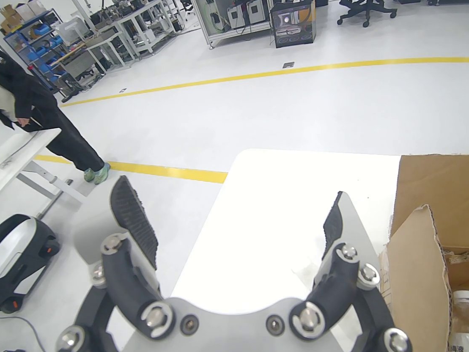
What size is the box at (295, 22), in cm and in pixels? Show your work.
Physical size ≈ 48.6 cm
Opposite edges: (272, 26), (315, 19)
Size in the image = √((315 − 272)² + (26 − 19)²) = 44 px
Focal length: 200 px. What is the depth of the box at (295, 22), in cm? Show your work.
Distance = focal length × physical size / size in the image = 200 × 48.6 / 44 = 220.9 cm
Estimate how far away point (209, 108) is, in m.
2.10
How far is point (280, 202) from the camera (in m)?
0.53
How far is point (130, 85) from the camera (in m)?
3.27
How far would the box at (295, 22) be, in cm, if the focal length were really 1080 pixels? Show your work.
Distance = focal length × physical size / size in the image = 1080 × 48.6 / 44 = 1192.9 cm
